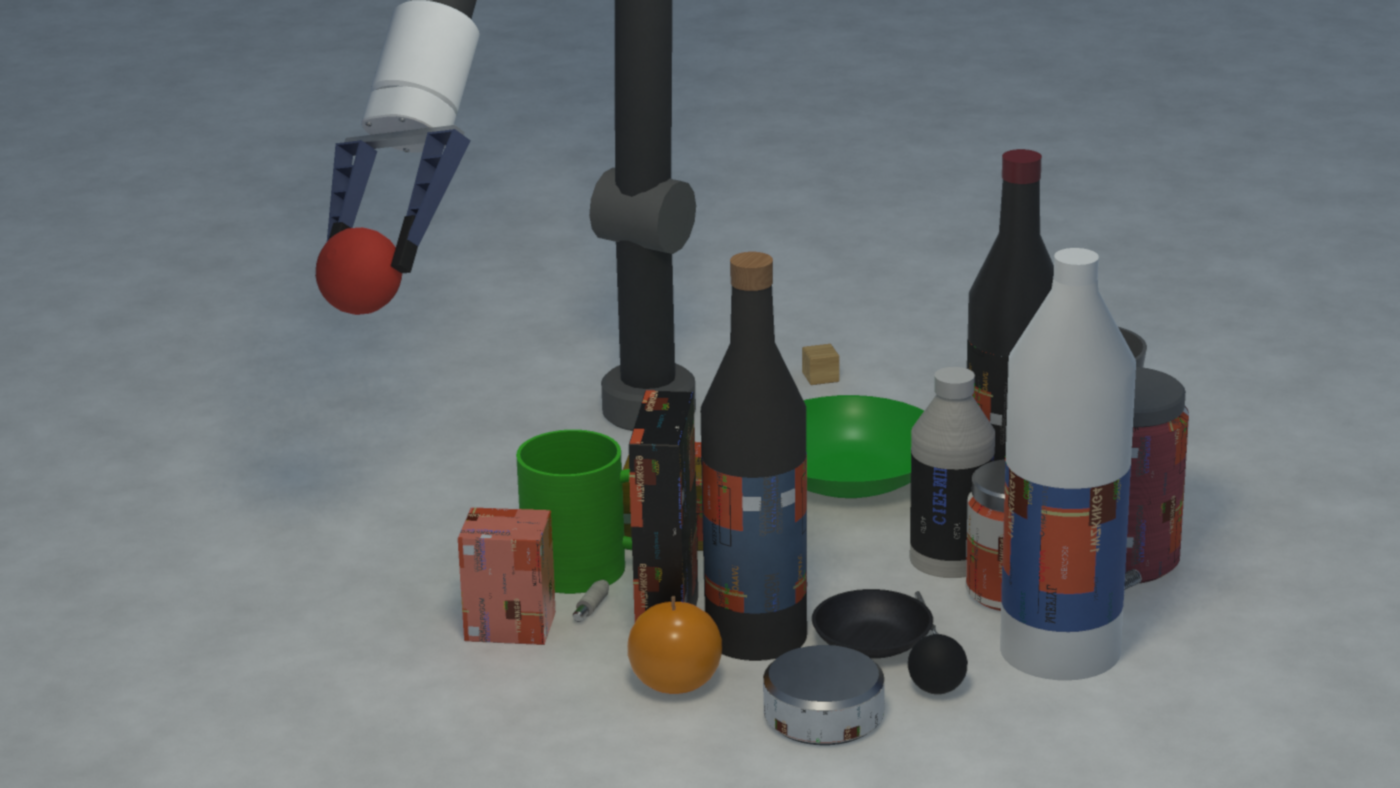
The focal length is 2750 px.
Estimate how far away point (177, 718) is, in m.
1.955
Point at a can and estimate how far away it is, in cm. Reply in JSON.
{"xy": [823, 695], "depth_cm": 190.0}
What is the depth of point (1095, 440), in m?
1.898
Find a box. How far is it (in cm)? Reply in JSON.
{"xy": [507, 575], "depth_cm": 201.5}
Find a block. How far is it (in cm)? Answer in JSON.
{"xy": [820, 364], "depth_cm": 242.9}
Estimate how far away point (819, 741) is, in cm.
190.1
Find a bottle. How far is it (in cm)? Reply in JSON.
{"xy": [1067, 481], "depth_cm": 191.0}
